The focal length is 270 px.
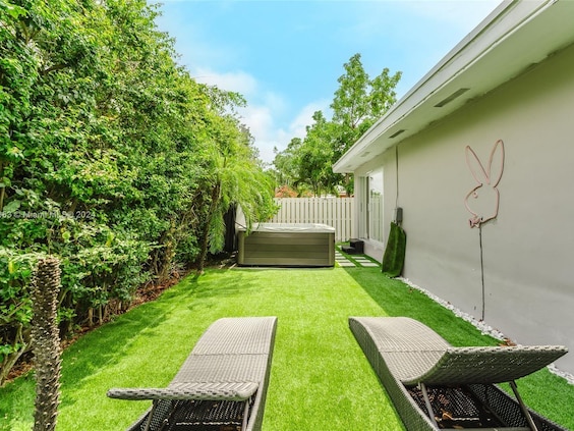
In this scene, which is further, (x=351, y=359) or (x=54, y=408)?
(x=351, y=359)

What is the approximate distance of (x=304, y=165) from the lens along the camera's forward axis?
15.7 metres

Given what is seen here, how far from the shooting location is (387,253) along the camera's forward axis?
6.27 metres

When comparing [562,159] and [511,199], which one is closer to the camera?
[562,159]

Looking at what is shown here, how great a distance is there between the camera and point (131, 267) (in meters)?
3.53

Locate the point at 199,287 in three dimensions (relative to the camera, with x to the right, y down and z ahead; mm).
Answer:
(-1648, 1371, 5162)

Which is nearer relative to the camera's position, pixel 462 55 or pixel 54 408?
pixel 54 408

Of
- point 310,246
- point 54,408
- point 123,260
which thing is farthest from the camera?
point 310,246

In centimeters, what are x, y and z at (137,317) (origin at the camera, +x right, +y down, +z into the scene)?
(-206, 141, 378)

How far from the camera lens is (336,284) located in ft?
17.4

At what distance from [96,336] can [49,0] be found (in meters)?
3.33

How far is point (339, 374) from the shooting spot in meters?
2.42

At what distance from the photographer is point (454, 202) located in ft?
13.6

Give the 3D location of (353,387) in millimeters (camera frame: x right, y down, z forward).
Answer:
(552, 1425, 2235)

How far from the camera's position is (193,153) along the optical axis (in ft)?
15.6

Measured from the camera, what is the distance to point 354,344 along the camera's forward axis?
294 cm

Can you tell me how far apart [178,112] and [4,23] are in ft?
6.33

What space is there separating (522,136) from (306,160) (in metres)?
12.8

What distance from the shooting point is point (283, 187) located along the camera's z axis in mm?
22617

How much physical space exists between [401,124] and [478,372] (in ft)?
13.7

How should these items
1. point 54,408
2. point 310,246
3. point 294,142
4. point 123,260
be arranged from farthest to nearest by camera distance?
point 294,142 > point 310,246 > point 123,260 > point 54,408

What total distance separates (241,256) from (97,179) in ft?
15.0

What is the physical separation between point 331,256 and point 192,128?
14.1 feet
